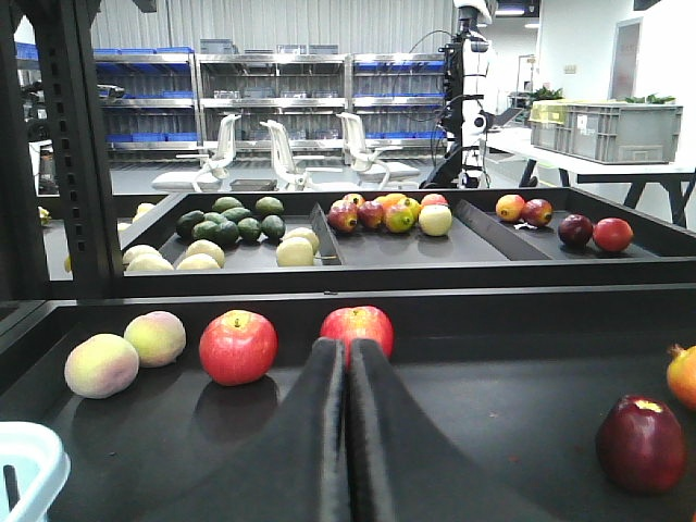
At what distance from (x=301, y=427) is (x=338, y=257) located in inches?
38.26

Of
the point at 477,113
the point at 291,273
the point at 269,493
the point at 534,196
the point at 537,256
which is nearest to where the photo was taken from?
the point at 269,493

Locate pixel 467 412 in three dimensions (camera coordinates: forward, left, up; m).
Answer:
(0.629, -0.141, -0.196)

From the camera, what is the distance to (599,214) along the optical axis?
1.418 metres

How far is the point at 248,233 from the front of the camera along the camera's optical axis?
1290 mm

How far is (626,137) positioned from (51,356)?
2.054 metres

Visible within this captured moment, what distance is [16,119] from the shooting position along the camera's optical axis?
0.791 meters

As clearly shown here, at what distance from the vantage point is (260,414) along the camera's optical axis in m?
0.635

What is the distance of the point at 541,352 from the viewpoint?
2.535ft

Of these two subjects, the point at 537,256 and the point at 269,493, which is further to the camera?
the point at 537,256

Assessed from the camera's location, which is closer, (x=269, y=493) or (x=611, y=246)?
(x=269, y=493)

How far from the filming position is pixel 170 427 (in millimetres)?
612

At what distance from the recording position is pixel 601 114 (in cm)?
209.8

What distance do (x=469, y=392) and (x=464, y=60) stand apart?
1849 mm

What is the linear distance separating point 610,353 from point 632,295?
0.108 metres

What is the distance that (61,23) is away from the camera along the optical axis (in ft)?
2.318

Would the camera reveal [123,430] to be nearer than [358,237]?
Yes

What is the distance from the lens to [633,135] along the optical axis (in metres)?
2.056

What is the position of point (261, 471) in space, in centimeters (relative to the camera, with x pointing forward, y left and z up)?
(6.8, 1.1, -2.9)

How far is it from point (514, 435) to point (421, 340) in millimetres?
243

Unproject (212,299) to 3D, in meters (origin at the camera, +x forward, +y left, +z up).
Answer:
(0.796, 0.197, -0.081)

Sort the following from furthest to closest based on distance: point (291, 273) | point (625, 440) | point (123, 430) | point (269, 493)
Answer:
point (291, 273) > point (123, 430) > point (625, 440) > point (269, 493)

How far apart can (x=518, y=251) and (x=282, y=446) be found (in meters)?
1.151
